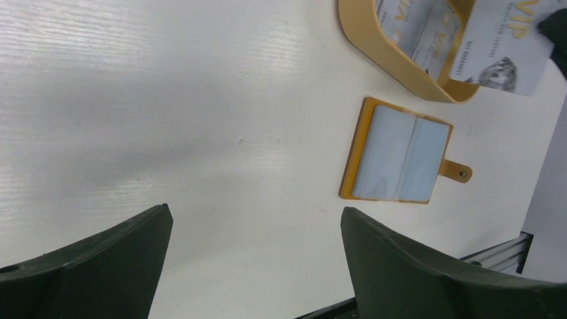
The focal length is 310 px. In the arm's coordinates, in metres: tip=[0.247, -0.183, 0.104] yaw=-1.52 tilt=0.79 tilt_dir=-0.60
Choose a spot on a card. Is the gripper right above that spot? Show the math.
Card: pixel (506, 50)
Spot straight below the gripper: (193, 166)
Gap right in the image: about 0.193 m
Gap up in the image: about 0.081 m
Image right, in the arm's axes = (cos(yaw), sin(yaw)) = (cos(-1.52), sin(-1.52)) = (0.051, -0.999)
Image up, in the arm's axes = (-sin(yaw), cos(yaw)) = (0.999, 0.051)
Move = gap right * image right + gap up * image up = 0.193 * (0.051, -0.999) + 0.081 * (0.999, 0.051) = (0.091, -0.189) m
Goal = tip + move = (0.247, -0.183) + (0.091, -0.189) = (0.338, -0.372) m
Distance to move = sqrt(0.091^2 + (-0.189)^2) = 0.210 m
Lined up (within 0.02 m)? 0.210 >= 0.02, so no
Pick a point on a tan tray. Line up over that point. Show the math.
Tan tray: pixel (407, 72)
Spot straight below the gripper: (193, 166)
Gap right in the image: about 0.193 m
Gap up in the image: about 0.068 m
Image right, in the arm's axes = (cos(yaw), sin(yaw)) = (cos(-1.52), sin(-1.52)) = (0.051, -0.999)
Image up, in the arm's axes = (-sin(yaw), cos(yaw)) = (0.999, 0.051)
Move = gap right * image right + gap up * image up = 0.193 * (0.051, -0.999) + 0.068 * (0.999, 0.051) = (0.078, -0.189) m
Goal = tip + move = (0.247, -0.183) + (0.078, -0.189) = (0.325, -0.372) m
Distance to move = sqrt(0.078^2 + (-0.189)^2) = 0.204 m
Lined up before the move (within 0.02 m)? 0.204 >= 0.02, so no
